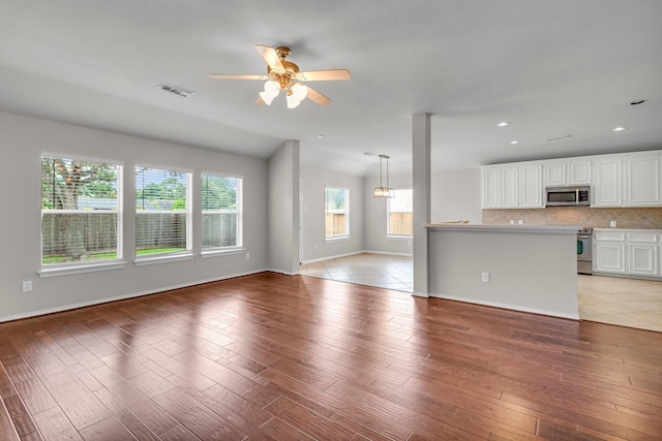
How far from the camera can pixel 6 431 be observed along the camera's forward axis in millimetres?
1751

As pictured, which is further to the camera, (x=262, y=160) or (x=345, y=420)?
(x=262, y=160)

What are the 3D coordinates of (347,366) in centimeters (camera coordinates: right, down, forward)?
(13, 117, 249)

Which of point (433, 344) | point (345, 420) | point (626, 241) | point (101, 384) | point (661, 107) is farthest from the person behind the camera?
point (626, 241)

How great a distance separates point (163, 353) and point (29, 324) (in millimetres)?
2012

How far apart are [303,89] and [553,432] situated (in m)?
2.84

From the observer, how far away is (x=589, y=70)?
3.02 m

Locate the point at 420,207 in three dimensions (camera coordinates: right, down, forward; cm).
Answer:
(131, -20, 454)

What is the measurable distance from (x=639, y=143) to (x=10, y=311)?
9.96 m

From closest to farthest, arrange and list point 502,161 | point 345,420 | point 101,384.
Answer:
1. point 345,420
2. point 101,384
3. point 502,161

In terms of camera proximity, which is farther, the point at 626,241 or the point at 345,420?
the point at 626,241

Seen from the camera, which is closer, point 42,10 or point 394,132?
point 42,10

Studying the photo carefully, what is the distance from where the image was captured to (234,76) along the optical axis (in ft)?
8.26

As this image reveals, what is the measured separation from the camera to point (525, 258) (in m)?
3.88

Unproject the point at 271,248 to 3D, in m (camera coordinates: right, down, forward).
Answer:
(-1.28, 0.60, 6.65)

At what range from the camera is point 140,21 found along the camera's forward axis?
2.26 metres

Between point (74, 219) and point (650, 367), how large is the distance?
6.26 m

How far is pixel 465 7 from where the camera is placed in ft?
6.89

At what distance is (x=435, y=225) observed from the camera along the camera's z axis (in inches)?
175

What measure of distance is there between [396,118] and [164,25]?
3224 millimetres

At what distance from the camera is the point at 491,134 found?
5.53m

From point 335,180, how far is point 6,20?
6.92m

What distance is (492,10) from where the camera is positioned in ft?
7.00
